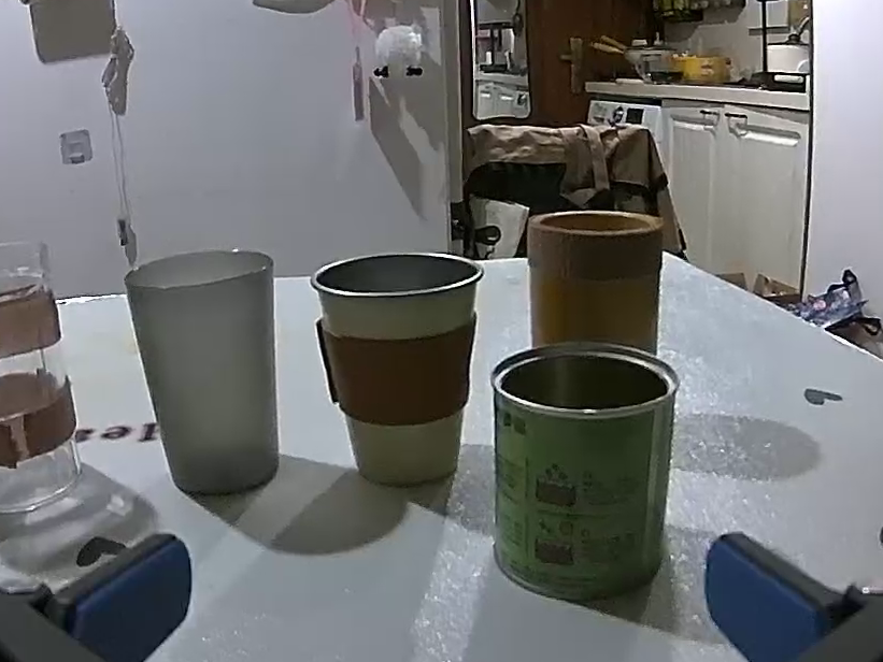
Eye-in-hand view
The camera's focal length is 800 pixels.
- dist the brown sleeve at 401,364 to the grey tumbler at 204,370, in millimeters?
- 94mm
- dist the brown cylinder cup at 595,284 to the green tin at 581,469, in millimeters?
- 134mm
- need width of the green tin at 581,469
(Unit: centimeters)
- 6.8cm
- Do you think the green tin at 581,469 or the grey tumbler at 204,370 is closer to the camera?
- the green tin
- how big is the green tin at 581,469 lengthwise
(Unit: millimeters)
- 109mm
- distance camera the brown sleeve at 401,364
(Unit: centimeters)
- 37.1cm
